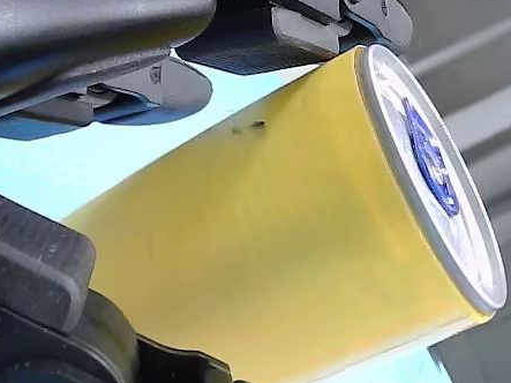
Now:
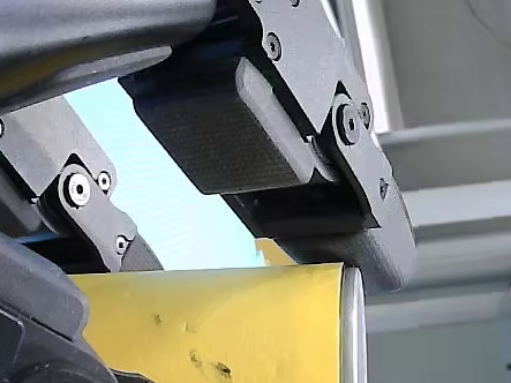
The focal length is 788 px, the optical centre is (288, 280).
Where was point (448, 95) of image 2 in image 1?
[440, 21]
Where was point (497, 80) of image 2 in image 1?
out of view
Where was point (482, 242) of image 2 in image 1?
out of view
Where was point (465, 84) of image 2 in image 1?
[452, 5]
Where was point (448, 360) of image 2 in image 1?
out of view
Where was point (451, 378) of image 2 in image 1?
out of view
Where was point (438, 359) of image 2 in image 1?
out of view
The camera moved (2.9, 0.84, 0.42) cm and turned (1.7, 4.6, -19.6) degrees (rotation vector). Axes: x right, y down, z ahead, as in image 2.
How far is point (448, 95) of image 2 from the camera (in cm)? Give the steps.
Match in image 1: (440, 21)
Lens distortion: too large to triangulate
Depth by eye ≈ 238.8 cm
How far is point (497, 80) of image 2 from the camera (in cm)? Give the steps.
Match in image 1: out of view, so can't triangulate
Depth by eye ≈ 232.5 cm
